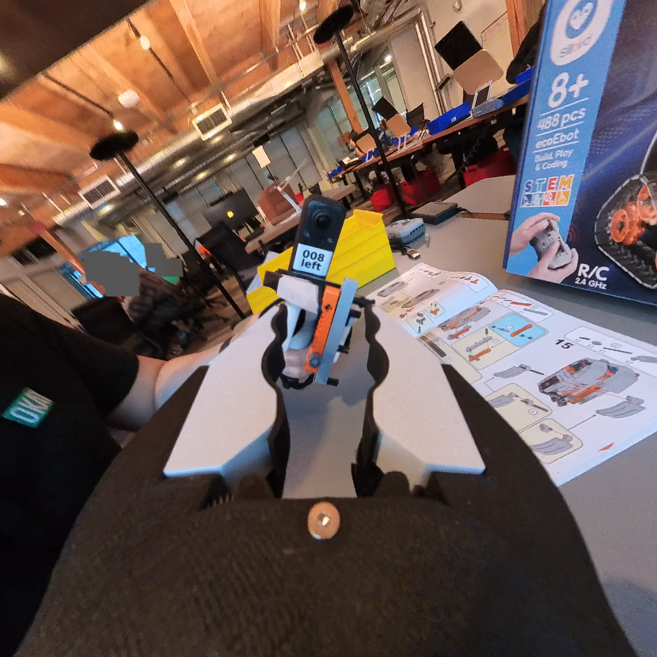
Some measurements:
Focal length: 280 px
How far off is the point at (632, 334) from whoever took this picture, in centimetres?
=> About 20.6 centimetres
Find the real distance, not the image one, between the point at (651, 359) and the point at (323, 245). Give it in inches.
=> About 10.8 inches
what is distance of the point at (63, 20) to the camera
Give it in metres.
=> About 2.069 metres
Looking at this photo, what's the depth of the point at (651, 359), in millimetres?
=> About 186 millimetres
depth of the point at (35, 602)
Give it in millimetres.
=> About 192 millimetres
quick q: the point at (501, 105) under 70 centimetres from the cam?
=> No
